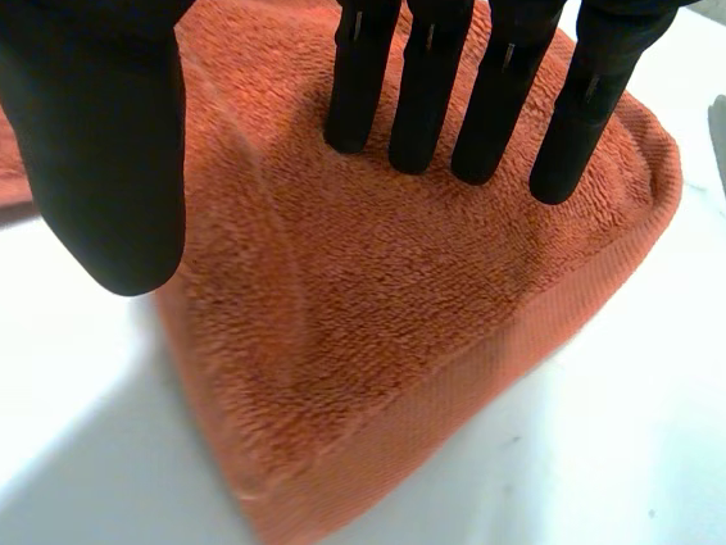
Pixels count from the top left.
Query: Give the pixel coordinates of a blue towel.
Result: I don't see any blue towel in this image.
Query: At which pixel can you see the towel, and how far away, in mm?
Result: 373,300, 143 millimetres
